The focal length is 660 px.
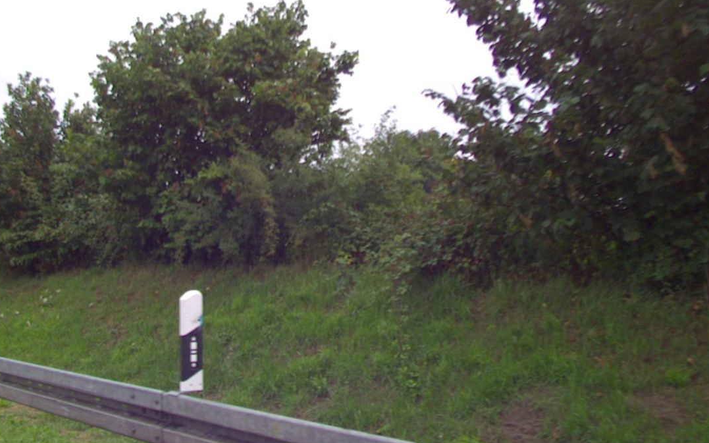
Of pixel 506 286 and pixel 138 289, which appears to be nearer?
pixel 506 286

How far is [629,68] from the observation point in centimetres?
624

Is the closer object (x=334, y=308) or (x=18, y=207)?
(x=334, y=308)

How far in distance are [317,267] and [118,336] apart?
3.01m

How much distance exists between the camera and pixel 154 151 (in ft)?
34.2

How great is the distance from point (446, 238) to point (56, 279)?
8.17 meters

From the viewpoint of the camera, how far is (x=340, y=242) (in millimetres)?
9007

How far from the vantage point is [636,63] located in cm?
612

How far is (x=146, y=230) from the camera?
1088cm

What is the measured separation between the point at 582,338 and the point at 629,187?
4.73ft

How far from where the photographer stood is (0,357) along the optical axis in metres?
9.60

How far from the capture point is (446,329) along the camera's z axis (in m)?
6.68

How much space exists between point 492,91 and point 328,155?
406cm

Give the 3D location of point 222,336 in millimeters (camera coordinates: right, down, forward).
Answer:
(-1639, 1382, 7940)

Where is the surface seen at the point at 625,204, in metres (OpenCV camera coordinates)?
(2.80, -0.16, 7.53)

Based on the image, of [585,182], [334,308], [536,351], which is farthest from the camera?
[334,308]

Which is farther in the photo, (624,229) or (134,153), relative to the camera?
(134,153)

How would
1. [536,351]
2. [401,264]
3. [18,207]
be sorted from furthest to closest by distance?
[18,207], [401,264], [536,351]

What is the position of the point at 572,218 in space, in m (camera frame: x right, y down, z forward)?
(2.06, -0.02, 6.80)

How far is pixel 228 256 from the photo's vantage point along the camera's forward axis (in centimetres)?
996

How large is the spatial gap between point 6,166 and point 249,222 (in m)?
6.29

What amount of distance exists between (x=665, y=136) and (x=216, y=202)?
5.68 m

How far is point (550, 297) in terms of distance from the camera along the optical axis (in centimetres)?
676
